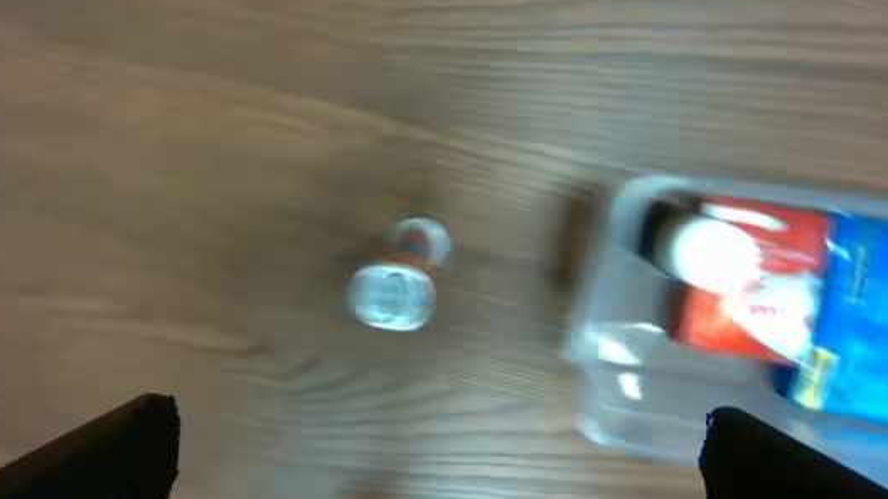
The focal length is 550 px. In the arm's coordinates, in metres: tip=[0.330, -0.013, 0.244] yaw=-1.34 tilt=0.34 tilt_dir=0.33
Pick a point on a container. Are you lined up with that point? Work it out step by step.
Container: at (656, 383)
Spot straight below the gripper: (452, 240)
Gap right in the picture ≈ 0.134 m
Gap up in the picture ≈ -0.091 m
Picture right, in the arm's axes = (cos(yaw), sin(yaw)) = (cos(-1.34), sin(-1.34)) = (0.229, -0.973)
Picture up, in the arm's axes = (-sin(yaw), cos(yaw)) = (0.973, 0.229)
Move = gap right × picture right + gap up × picture up = 0.134 × (0.229, -0.973) + (-0.091) × (0.973, 0.229) = (-0.058, -0.151) m
New position = tip + move = (0.330, -0.013) + (-0.058, -0.151) = (0.272, -0.164) m
Length of the move = √((-0.058)² + (-0.151)²) = 0.162 m
Lined up (within 0.02 m)? 0.162 ≥ 0.02, so no
